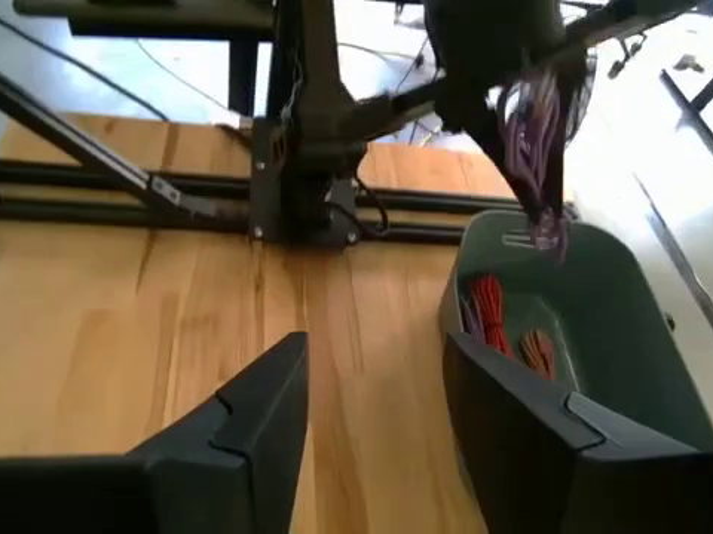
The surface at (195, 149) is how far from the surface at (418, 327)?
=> 36.6 centimeters
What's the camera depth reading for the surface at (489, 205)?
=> 66.2 centimeters
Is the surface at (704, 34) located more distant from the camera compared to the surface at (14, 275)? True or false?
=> True
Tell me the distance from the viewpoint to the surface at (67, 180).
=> 53.0 centimeters
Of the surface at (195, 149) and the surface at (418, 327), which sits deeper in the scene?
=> The surface at (195, 149)
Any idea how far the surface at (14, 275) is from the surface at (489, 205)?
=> 56.6 centimeters
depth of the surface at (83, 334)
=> 44.8 centimeters
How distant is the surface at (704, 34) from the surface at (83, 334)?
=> 447.5 centimeters
